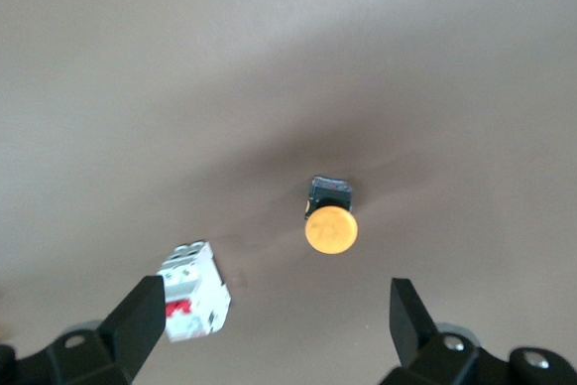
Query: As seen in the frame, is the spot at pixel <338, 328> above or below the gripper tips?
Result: below
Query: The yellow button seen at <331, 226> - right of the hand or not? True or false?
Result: true
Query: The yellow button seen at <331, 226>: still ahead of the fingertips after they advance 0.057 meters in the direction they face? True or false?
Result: true
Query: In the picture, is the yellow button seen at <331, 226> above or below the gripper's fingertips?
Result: above
